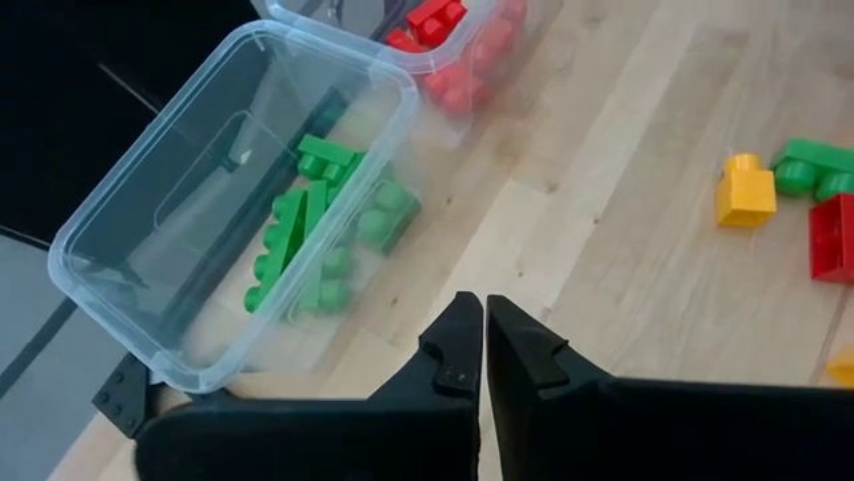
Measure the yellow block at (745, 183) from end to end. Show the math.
Real size ≈ 6.0 cm
Opposite edges: (745, 154), (745, 226)
Size in pixels = 226 - 154 = 72 px
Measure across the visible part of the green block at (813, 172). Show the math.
Real size ≈ 3.9 cm
Opposite edges: (810, 191), (819, 142)
Size in pixels = sqrt((819 - 810)^2 + (191 - 142)^2) = 50 px
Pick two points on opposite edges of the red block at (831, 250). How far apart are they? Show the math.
Real size ≈ 6.5 cm
Opposite edges: (831, 199), (831, 281)
Size in pixels = 281 - 199 = 82 px
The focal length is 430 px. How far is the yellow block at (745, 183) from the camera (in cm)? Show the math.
Distance = focal length * real size / size in pixels = 430 * 6.0 / 72 = 35.8 cm
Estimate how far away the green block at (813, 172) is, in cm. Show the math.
Distance = focal length * real size / size in pixels = 430 * 3.9 / 50 = 33.5 cm
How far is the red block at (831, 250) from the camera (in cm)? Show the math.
Distance = focal length * real size / size in pixels = 430 * 6.5 / 82 = 34.1 cm
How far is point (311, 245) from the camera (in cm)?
28.0
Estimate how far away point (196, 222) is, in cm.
41.1
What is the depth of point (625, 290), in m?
0.367
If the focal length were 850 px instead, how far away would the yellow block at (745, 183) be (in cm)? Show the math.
Distance = focal length * real size / size in pixels = 850 * 6.0 / 72 = 70.8 cm
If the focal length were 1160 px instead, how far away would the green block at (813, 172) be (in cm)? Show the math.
Distance = focal length * real size / size in pixels = 1160 * 3.9 / 50 = 90.5 cm
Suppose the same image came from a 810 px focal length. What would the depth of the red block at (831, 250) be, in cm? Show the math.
Distance = focal length * real size / size in pixels = 810 * 6.5 / 82 = 64.2 cm
